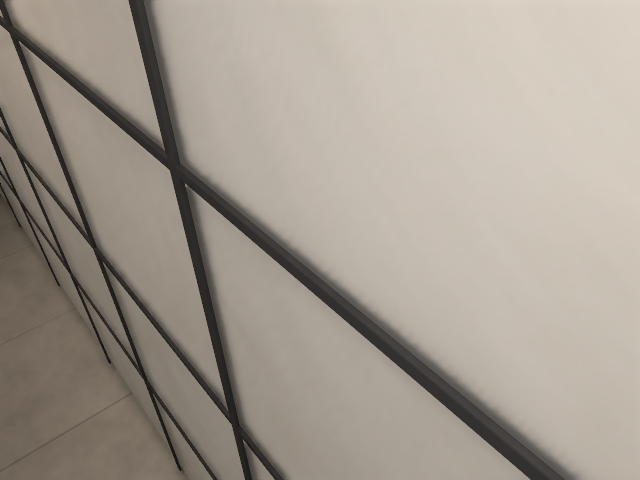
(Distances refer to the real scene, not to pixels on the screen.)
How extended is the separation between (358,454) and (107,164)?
591 mm

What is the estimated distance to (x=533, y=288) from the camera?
28.1cm

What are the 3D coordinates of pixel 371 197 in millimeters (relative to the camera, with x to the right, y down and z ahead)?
(33, -27, 357)

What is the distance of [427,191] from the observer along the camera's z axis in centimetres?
31.2

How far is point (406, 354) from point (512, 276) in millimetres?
124

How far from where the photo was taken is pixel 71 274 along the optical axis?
6.424 ft

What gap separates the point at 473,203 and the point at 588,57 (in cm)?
9.6

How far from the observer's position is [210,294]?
0.740 meters

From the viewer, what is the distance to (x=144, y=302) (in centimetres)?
114.2

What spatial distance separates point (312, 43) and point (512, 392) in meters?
0.239

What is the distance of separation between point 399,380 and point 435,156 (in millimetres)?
205

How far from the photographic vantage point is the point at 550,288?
272mm

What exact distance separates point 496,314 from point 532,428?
0.252 feet

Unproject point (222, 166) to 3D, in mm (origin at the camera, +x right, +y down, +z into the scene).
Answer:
(-91, -69, 524)

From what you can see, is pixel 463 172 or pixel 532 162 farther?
pixel 463 172

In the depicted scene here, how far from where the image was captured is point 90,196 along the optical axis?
1.106 meters

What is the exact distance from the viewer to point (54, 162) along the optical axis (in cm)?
127.2

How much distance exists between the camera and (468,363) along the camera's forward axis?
13.86 inches

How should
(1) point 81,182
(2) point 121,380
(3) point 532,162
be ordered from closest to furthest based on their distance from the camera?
(3) point 532,162 → (1) point 81,182 → (2) point 121,380

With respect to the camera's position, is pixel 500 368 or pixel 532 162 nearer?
pixel 532 162

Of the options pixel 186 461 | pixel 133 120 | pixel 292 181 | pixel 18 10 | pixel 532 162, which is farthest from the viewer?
pixel 186 461

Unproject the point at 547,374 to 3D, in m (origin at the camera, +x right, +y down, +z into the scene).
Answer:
(0.122, 0.072, 0.300)

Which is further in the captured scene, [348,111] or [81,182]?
[81,182]
